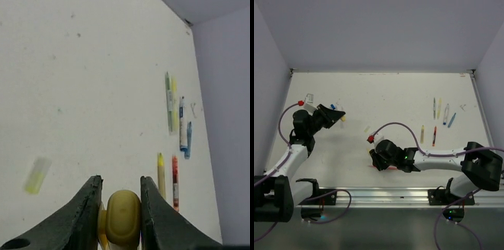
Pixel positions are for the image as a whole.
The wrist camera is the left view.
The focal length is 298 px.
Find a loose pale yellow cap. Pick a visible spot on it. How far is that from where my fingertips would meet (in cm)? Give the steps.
Where the fingertips would meet: pixel (125, 181), depth ≈ 14.8 cm
Loose pale yellow cap: pixel (36, 174), depth ≈ 31.7 cm
Ahead = object depth - fingertip depth = 31.7 - 14.8 = 16.9 cm
Right of the fingertips ≈ -10.4 cm
Down from the fingertips ≈ 2.2 cm
Distance = sqrt(ahead^2 + right^2 + down^2) = sqrt(16.9^2 + (-10.4)^2 + 2.2^2) = 20.0 cm
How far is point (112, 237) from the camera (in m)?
0.115
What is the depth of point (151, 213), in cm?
9.6
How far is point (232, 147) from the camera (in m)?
0.869
